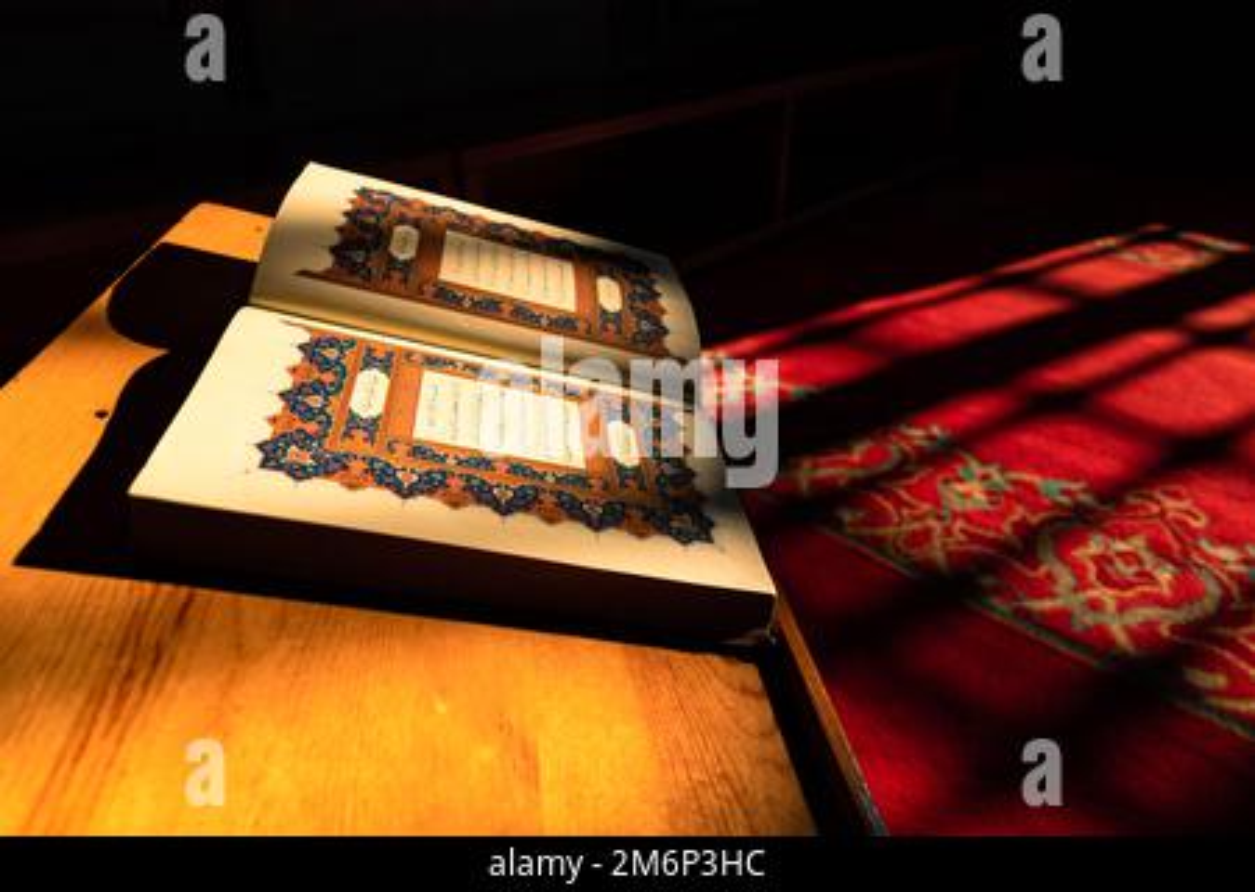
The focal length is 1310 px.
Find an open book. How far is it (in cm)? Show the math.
Pixel: (455, 422)
Edge pixels: (216, 355), (740, 511)
Span in pixels = sqrt((740 - 216)^2 + (511 - 355)^2) = 547 px
Actual span ≈ 22.5 cm
Distance = focal length * actual span / span in pixels = 1310 * 22.5 / 547 = 53.9 cm
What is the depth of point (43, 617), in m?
0.471
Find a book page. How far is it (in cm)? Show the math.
Pixel: (444, 452)
Edge pixels: (188, 402), (746, 525)
Span in pixels = sqrt((746 - 188)^2 + (525 - 402)^2) = 571 px
Actual span ≈ 23.0 cm
Distance = focal length * actual span / span in pixels = 1310 * 23.0 / 571 = 52.8 cm
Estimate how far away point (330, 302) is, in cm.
61.2
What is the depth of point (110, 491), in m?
0.533
